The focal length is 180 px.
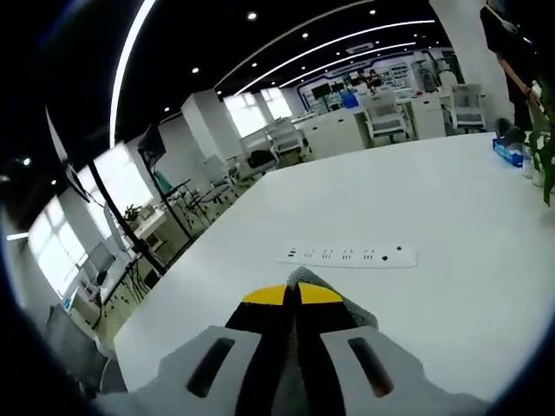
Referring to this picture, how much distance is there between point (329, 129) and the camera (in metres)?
2.38

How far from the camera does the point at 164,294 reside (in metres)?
0.45

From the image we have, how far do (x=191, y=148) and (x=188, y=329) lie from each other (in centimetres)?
508.0

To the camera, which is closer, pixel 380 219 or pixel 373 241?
pixel 373 241

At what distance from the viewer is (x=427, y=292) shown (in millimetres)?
187

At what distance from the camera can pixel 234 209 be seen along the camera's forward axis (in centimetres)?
80.5

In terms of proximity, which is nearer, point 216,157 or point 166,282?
point 166,282

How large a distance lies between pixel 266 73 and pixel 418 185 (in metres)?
5.67

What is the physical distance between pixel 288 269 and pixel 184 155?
4.95m

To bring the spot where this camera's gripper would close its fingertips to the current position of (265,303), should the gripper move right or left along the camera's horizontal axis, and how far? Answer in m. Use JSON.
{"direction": "left", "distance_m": 0.022}

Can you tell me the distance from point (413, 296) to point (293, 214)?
0.41 meters

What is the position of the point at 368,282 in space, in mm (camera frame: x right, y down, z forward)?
(132, 129, 261)

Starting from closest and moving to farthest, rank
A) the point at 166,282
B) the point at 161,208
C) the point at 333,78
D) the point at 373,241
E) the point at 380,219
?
the point at 373,241 < the point at 380,219 < the point at 166,282 < the point at 161,208 < the point at 333,78

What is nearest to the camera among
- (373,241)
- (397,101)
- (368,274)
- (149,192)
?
(368,274)

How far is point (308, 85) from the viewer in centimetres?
545.7

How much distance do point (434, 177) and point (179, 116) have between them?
5621 mm

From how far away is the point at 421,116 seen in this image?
1.64 metres

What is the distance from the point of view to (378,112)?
2015mm

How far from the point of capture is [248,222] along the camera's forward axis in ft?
2.08

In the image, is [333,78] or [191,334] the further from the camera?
[333,78]

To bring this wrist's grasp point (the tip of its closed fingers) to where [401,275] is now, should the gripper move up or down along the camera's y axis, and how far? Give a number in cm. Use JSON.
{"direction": "down", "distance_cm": 6.1}

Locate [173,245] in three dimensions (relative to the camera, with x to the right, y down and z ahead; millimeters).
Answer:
(-2092, 791, 2879)

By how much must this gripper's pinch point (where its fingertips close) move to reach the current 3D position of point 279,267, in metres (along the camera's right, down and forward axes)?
(-0.027, 0.084, 0.255)

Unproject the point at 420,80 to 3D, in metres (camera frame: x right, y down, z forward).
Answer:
(2.090, -1.933, 1.824)

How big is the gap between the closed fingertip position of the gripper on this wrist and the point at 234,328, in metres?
0.08

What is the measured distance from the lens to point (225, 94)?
4902 mm

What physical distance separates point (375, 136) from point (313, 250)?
7.469 ft
